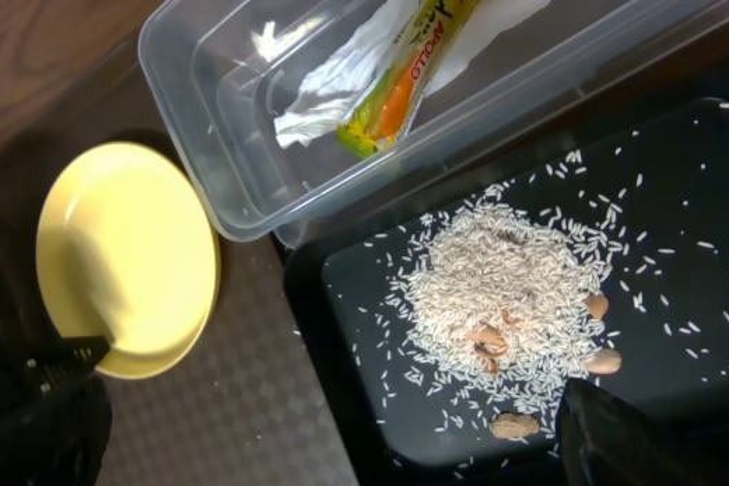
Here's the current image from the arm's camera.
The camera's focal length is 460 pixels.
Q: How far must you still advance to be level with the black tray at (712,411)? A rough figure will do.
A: The forward offset of the black tray at (712,411) from the gripper's fingertips along the gripper's pointing direction is 11 cm.
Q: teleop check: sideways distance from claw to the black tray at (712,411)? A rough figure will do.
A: The left/right displacement of the black tray at (712,411) relative to the tool tip is 20 cm to the right.
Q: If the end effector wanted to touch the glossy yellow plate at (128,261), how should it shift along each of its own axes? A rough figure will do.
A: The TCP reaches the glossy yellow plate at (128,261) after a tool-frame translation of 17 cm to the left, 9 cm down and 26 cm forward.
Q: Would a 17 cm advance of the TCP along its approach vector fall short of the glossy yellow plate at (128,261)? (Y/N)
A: Y
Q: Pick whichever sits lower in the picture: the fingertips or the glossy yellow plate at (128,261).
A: In the picture, the fingertips appear lower than the glossy yellow plate at (128,261).
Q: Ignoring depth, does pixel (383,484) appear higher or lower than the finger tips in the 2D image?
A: Pixel (383,484) is lower in the 2D image.
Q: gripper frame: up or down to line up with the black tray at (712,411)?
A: For pointing at the black tray at (712,411), the required vertical shift in the tool frame is down.
